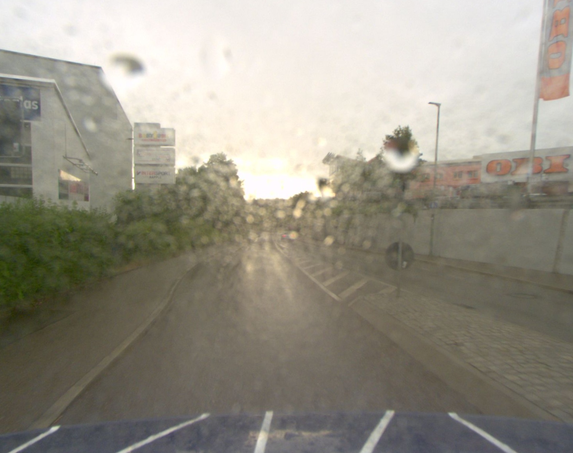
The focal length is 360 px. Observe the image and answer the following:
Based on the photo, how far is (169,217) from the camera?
22557 mm

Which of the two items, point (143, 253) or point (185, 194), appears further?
point (185, 194)

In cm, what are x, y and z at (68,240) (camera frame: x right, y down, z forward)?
(-527, 34, 836)

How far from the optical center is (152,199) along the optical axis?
72.0 ft

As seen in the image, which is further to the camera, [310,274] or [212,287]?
[310,274]

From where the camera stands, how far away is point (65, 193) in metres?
12.9

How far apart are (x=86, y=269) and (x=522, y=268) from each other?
48.3 ft

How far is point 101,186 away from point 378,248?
20.8 meters

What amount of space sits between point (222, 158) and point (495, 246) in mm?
50781

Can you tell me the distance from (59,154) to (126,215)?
30.6 feet

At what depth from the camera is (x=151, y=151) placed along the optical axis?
2667 centimetres

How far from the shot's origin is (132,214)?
21.1 m

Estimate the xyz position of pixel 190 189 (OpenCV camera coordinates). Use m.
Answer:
(-11.12, -4.17, 40.38)

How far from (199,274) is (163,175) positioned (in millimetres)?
15295

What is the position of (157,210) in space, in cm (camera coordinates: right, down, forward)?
(-808, -100, 2176)

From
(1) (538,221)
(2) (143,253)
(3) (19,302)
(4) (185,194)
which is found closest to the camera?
(3) (19,302)

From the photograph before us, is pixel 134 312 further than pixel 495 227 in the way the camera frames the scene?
No

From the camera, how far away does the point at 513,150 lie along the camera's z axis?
46831mm

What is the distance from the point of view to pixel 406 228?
2322cm

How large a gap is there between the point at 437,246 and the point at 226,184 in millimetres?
38642

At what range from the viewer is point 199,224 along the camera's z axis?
33.2 meters

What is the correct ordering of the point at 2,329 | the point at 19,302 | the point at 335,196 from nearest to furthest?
the point at 2,329 < the point at 19,302 < the point at 335,196

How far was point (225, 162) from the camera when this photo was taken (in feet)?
198
